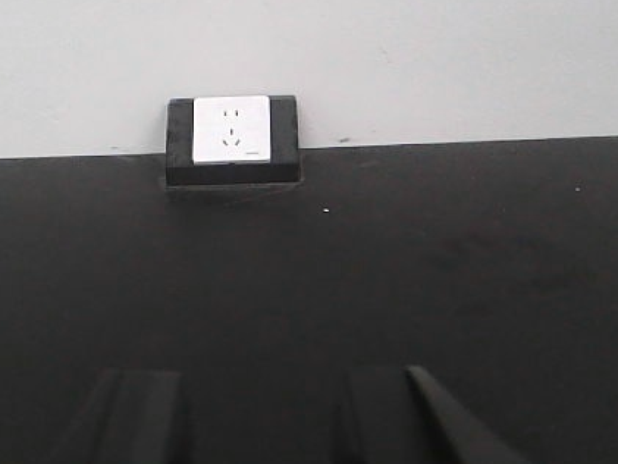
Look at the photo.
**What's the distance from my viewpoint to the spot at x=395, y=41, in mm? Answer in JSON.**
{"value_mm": 798}

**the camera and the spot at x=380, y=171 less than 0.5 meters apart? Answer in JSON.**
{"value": false}

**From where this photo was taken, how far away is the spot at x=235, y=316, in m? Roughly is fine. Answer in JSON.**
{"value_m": 0.58}

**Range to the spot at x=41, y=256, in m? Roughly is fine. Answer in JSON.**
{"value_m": 0.66}

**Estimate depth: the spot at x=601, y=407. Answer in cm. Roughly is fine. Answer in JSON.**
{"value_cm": 50}

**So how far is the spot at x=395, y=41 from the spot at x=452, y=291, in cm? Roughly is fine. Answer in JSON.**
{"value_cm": 32}

